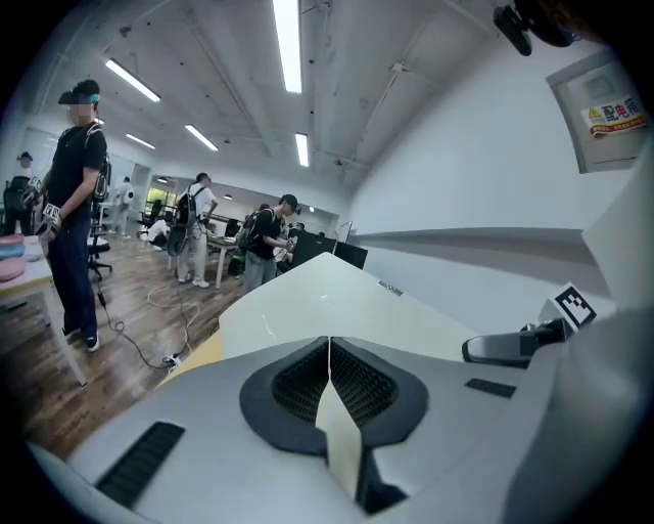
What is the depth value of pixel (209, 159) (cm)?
362.1 centimeters
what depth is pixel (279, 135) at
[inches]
116.1 inches
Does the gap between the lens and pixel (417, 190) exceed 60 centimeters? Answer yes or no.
yes
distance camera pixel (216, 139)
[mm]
3090 millimeters
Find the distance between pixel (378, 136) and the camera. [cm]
207.4 centimeters
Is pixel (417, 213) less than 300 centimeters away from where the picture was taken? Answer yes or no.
yes
